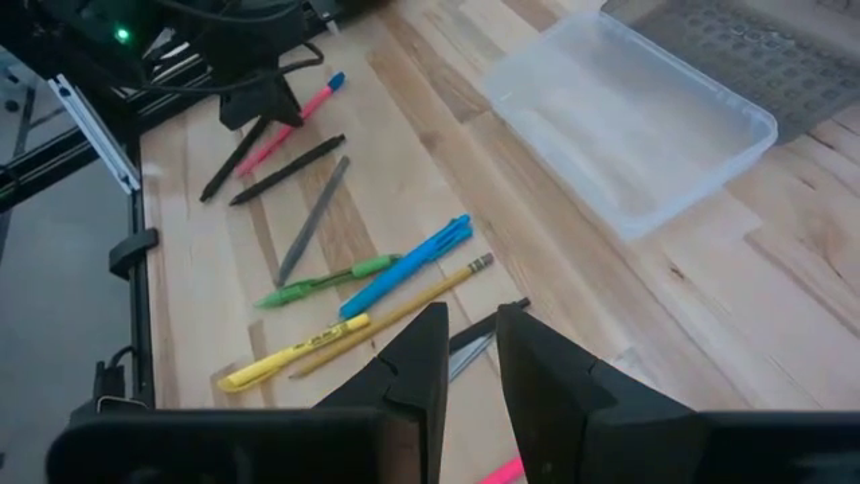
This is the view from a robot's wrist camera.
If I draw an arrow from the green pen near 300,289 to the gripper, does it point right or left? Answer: Right
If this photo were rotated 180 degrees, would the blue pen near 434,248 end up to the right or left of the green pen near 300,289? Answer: Left
